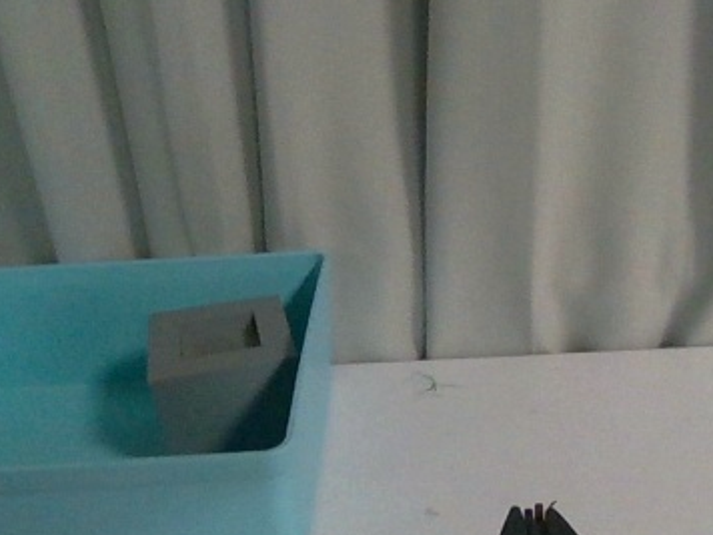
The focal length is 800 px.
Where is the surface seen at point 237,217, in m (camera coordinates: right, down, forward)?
(-0.084, -0.035, 0.589)

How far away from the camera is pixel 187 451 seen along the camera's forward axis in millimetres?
512

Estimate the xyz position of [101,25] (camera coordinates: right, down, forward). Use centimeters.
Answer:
(-16.1, -15.3, 54.3)

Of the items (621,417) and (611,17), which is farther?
(621,417)

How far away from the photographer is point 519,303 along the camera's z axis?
0.60 metres

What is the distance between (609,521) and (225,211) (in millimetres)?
335

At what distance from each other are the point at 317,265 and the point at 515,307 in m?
0.15

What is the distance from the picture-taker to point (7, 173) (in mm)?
594

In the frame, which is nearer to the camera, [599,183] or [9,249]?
[599,183]

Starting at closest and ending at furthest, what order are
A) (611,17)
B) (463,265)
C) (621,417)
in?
(611,17)
(621,417)
(463,265)

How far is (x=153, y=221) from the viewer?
0.59m

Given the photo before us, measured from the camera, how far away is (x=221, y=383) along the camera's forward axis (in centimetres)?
49.7

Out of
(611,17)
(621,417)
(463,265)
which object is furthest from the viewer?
(463,265)

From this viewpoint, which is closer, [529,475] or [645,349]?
[529,475]

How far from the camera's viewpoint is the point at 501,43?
1.632ft

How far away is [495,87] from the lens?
1.677 ft

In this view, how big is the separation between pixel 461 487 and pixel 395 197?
0.682 feet

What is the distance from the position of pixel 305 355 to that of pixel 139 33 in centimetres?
22.9

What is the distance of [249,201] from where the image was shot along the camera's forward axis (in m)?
0.59

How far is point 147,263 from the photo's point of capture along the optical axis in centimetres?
59.6

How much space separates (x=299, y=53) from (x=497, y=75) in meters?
0.12

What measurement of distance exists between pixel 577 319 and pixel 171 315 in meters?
0.31

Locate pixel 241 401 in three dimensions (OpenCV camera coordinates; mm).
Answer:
(-71, 84, 503)
